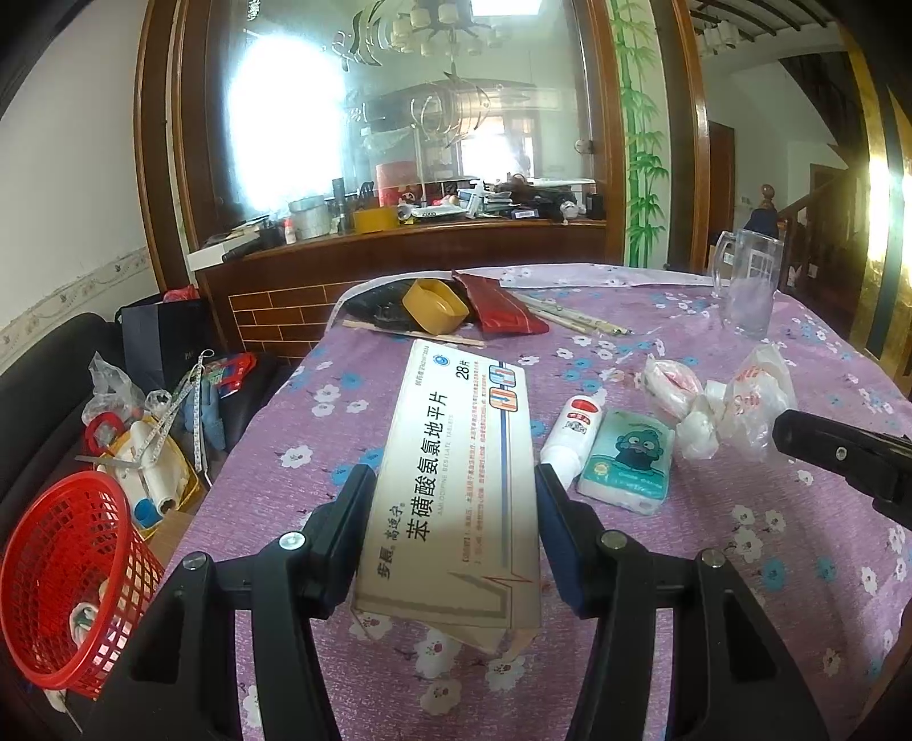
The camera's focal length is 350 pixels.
Input: Compare the depth of the red packet located at (502, 308) and the tabletop located at (276, 513); which is closer to the camera?
Output: The tabletop
Input: Across, is the yellow box located at (436, 306) bigger than 1 inch? (yes/no)
Output: Yes
Input: Which is the more faraway one, the long medicine box located at (456, 456) or the tissue pack located at (627, 459)?
Output: The tissue pack
Input: Please identify which of the small white bottle located at (570, 436) and the painted bamboo strip located at (642, 131) is nearest the camera.
Output: The small white bottle
Input: How far away does the yellow box located at (436, 306) sit from the point where this was shot? No need to be exact. Spell it out.
Output: Fifteen inches
